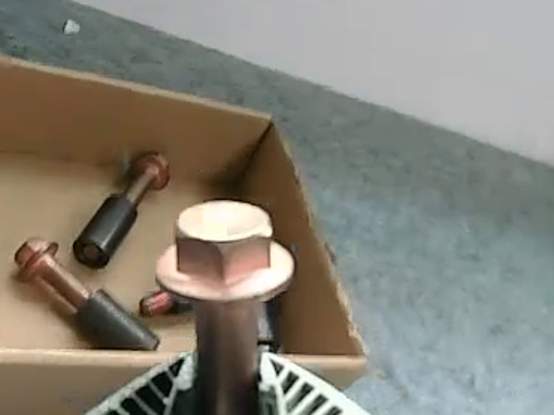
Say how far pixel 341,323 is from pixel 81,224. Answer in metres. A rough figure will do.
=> 0.13
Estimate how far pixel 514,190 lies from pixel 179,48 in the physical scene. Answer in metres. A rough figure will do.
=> 0.29
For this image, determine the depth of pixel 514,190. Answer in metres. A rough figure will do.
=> 0.56
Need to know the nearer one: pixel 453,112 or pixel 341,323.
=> pixel 341,323
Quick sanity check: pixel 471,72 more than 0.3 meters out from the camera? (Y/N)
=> Y
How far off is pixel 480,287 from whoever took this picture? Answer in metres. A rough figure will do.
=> 0.44
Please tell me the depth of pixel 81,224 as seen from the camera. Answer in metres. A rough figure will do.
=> 0.32
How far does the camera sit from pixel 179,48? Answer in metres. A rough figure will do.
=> 0.47
